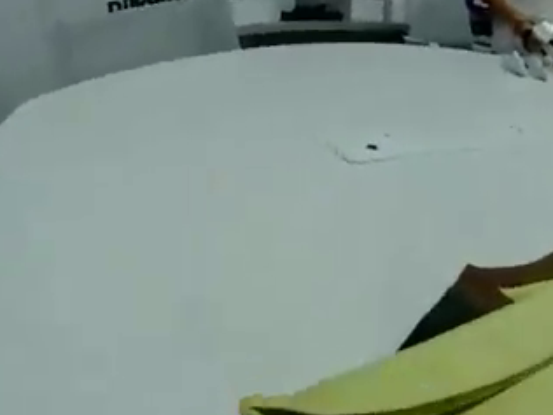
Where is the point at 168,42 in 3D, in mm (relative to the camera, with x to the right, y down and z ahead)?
(-255, -408, 817)

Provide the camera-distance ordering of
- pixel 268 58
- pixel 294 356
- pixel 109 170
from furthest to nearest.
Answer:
pixel 268 58
pixel 109 170
pixel 294 356

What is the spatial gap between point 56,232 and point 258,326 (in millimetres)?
170

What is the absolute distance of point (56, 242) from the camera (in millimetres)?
223

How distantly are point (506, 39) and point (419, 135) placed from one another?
3.839 feet

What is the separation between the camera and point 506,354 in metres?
0.124

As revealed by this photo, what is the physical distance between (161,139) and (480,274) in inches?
11.99

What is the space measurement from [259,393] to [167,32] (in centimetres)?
88.0

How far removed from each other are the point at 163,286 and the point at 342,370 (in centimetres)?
10.1

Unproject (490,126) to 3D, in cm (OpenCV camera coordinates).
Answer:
(25.3, -10.5, 38.4)

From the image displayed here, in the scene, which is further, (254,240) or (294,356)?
(254,240)

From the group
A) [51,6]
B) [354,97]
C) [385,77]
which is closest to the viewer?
[354,97]

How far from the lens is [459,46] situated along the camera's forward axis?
71.97 inches

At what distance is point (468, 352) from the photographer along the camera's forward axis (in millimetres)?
125

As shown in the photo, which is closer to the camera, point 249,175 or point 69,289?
point 69,289

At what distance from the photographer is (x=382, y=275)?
18.5cm

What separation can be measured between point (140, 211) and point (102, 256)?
0.160 feet

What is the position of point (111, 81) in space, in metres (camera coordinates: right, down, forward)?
(-0.322, -0.261, 0.659)

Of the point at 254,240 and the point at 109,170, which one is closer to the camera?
the point at 254,240

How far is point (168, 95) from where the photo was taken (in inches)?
19.79

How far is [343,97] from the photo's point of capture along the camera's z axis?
44.6 centimetres

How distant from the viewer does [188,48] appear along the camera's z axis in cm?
83.8

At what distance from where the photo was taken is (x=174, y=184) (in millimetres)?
274
